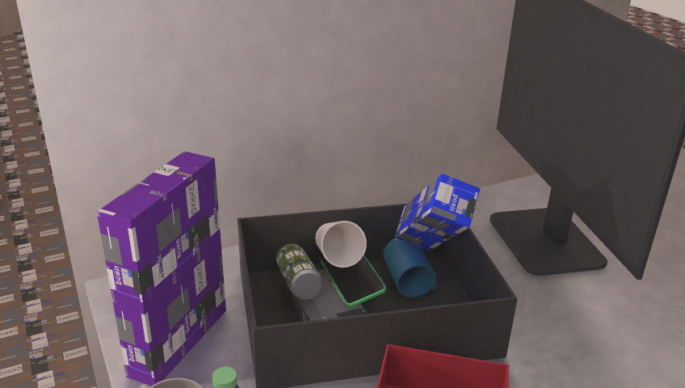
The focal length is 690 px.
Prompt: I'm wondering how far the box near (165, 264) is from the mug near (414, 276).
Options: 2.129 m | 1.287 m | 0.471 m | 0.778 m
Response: 0.471 m

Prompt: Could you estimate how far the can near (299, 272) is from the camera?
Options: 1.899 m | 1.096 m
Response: 1.096 m

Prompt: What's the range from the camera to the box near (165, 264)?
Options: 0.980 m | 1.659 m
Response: 0.980 m

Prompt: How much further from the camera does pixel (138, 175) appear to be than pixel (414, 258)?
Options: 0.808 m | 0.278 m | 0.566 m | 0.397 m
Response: 0.278 m

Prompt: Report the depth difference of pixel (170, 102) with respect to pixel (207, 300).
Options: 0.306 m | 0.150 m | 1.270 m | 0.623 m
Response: 0.306 m

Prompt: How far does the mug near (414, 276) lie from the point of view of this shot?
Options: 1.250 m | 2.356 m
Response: 1.250 m

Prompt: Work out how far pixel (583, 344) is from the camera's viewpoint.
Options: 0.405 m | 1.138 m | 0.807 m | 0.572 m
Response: 1.138 m

